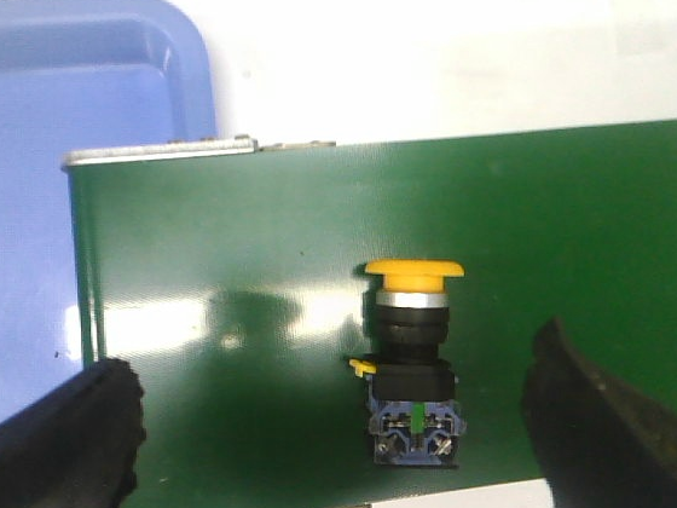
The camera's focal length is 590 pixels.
What lateral offset separates the blue tray at column 52, row 76 from the gripper's fingertips (millimeters)? No need to be exact.
133 millimetres left
The blue tray at column 52, row 76: still ahead of the fingertips after they advance 130 millimetres in the direction they face? Reply YES or NO.
YES
Sighting down the gripper, is the green tray at column 221, row 280 within 20 millimetres of that line? Reply YES or NO.
NO
Robot self-check: advance 200 millimetres in gripper direction; still short of the green tray at column 221, row 280? Reply YES or NO.
NO
Looking at the wrist camera feed, what's the up/down separation between the blue tray at column 52, row 76 and the gripper's pointing line (millimeters)? No need to be exact.
52 millimetres up
